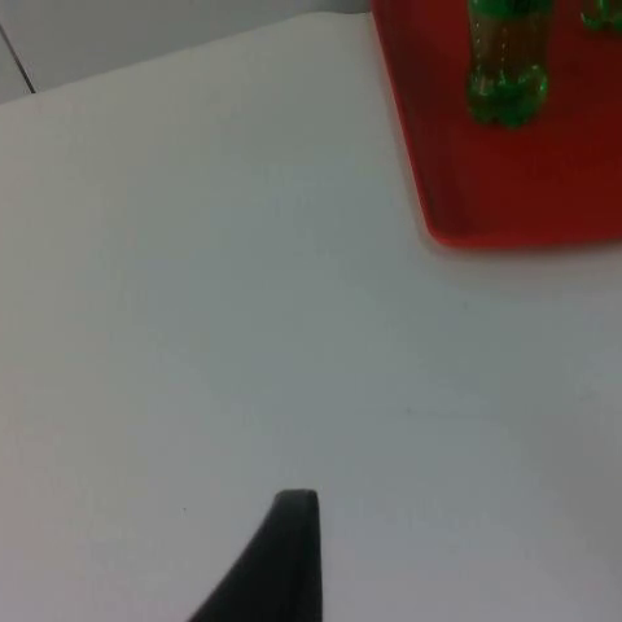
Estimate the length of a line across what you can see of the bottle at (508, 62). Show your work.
Actual size ≈ 5.3 cm
Edges: (472, 62), (545, 63)
Apparent size = √((545 - 472)² + (63 - 62)²) = 73 px
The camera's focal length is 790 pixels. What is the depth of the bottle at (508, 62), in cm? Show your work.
Distance = focal length × actual size / apparent size = 790 × 5.3 / 73 = 57.4 cm
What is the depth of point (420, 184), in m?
0.566
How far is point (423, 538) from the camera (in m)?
0.420
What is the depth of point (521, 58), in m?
0.569
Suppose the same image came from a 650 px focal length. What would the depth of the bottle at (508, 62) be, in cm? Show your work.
Distance = focal length × actual size / apparent size = 650 × 5.3 / 73 = 47.2 cm
